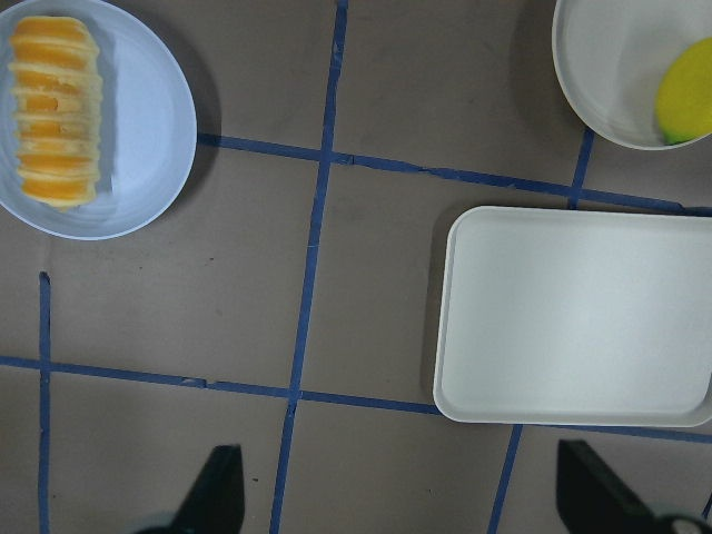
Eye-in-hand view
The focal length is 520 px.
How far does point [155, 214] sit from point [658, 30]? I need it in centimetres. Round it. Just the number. 47
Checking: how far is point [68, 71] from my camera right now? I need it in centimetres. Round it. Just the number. 41
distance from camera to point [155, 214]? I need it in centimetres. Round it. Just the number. 45
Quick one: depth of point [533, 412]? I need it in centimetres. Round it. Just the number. 54
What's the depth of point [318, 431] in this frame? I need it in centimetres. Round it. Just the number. 53
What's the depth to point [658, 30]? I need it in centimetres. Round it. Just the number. 45
